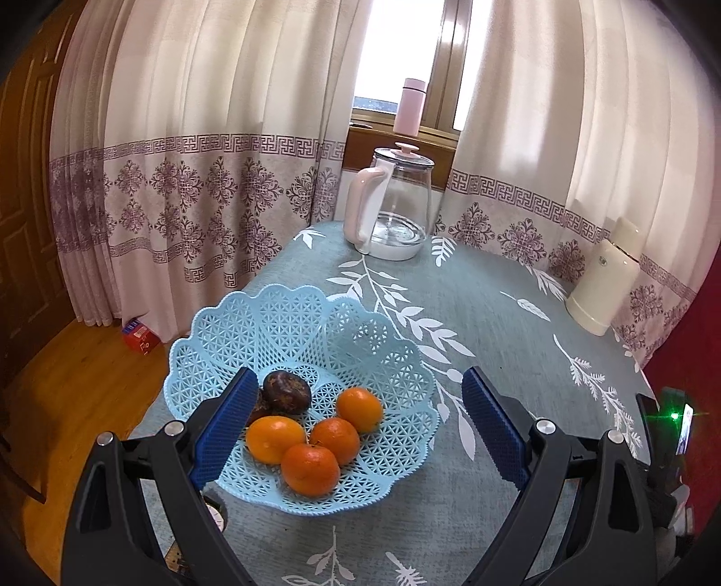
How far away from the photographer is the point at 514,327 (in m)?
0.394

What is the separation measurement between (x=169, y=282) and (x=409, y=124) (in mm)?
980

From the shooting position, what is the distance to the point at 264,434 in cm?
17.0

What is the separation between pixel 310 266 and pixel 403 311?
15.7 cm

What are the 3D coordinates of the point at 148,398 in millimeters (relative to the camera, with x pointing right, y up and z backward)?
(-853, -420, -835)

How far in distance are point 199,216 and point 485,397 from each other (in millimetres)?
835

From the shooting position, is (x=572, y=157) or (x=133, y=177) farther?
(x=133, y=177)

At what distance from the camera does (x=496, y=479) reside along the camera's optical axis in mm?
194

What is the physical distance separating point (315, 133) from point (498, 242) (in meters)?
0.543

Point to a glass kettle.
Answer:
[390,203]

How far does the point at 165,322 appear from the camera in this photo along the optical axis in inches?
39.73

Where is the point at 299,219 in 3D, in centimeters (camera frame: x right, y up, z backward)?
(-15.0, 19.7, -69.2)

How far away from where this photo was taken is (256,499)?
0.118 m

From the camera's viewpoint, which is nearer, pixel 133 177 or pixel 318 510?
pixel 318 510

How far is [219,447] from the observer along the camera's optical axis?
0.241 ft

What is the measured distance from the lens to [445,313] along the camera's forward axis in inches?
15.61

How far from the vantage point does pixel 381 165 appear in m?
0.432

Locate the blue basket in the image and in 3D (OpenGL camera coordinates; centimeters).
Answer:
[288, 325], at (-7.2, -3.1, -28.3)

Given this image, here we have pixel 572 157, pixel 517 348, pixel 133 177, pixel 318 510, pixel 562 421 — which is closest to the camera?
pixel 318 510
